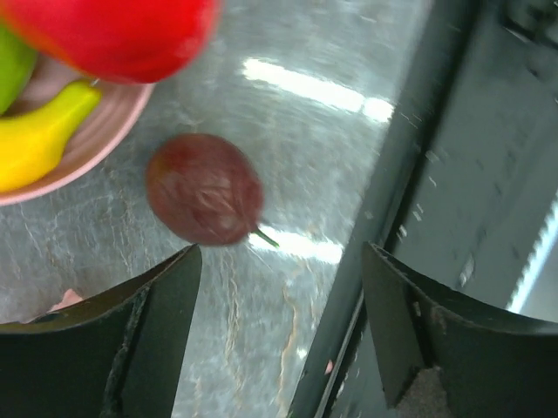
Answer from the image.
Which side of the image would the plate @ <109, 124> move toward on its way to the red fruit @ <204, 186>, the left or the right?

right

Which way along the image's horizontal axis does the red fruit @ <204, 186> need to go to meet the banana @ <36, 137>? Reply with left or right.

left

